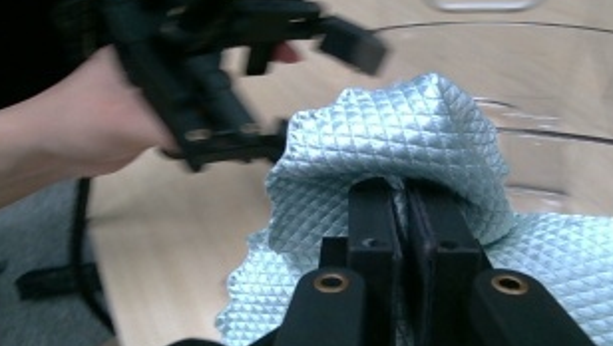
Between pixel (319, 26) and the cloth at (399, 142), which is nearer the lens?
cloth at (399, 142)
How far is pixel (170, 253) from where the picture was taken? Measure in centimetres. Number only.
31.8
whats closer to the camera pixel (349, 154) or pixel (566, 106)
pixel (349, 154)
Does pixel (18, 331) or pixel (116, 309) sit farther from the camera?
pixel (18, 331)
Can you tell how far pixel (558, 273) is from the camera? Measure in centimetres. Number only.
10.4
